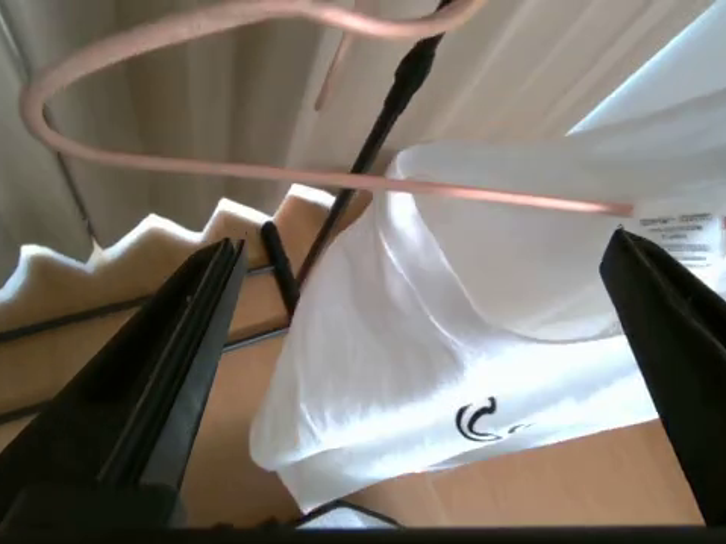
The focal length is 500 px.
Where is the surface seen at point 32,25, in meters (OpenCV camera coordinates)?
(-0.387, -0.290, 0.593)

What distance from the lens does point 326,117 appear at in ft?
3.097

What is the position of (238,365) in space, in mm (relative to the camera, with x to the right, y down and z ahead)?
(-287, 218, 1155)

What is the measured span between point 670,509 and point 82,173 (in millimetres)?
1612

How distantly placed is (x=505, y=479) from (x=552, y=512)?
0.475 ft

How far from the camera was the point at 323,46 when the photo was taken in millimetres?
774

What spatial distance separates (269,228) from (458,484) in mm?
792

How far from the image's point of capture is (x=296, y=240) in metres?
1.313

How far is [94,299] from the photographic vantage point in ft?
3.675

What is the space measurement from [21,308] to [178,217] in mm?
370

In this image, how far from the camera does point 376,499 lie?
110.0cm

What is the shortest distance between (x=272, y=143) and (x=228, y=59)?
239 millimetres

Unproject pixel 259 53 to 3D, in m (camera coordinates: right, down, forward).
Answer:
(-0.156, -0.331, 0.753)

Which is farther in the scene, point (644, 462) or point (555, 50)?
point (644, 462)

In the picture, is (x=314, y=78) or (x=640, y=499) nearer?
(x=314, y=78)

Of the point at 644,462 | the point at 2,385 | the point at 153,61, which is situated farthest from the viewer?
the point at 644,462

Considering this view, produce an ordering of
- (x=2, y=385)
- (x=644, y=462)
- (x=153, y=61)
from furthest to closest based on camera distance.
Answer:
(x=644, y=462) → (x=2, y=385) → (x=153, y=61)

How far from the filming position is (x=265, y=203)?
1238 millimetres

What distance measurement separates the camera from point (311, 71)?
82.2cm

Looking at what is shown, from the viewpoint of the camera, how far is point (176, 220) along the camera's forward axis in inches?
46.95

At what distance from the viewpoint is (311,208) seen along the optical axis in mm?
1363

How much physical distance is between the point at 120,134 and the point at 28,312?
0.500 metres

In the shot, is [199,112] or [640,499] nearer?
[199,112]
